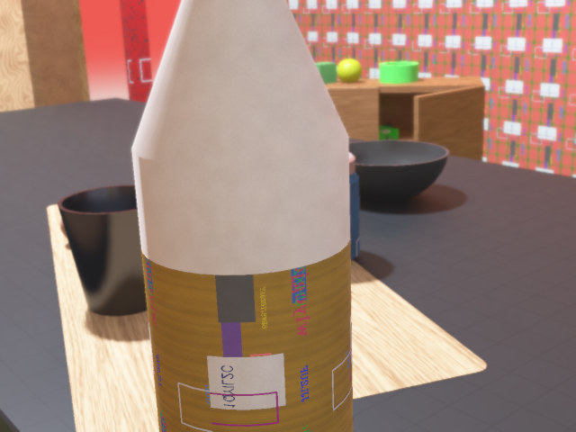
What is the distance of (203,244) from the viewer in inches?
9.33

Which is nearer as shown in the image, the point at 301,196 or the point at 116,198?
the point at 301,196

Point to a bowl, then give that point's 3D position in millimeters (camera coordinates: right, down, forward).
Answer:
(396,176), at (119, -43, 819)

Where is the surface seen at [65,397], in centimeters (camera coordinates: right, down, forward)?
(-13.8, 11.3, 46.5)

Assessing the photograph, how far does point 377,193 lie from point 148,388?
1.428 ft

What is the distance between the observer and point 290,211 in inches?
9.30

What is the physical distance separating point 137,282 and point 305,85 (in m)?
0.366

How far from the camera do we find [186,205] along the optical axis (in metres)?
0.235

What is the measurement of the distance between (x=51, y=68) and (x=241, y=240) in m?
1.943

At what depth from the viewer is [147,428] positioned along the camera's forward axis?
0.427 m

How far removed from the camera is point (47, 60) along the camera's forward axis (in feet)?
6.616

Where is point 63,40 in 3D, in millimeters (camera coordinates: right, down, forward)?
(-610, -478, 2033)

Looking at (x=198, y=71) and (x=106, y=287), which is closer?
(x=198, y=71)

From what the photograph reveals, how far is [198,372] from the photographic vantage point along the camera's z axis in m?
0.252

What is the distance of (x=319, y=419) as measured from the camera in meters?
0.263

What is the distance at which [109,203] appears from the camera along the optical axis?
62.3 centimetres
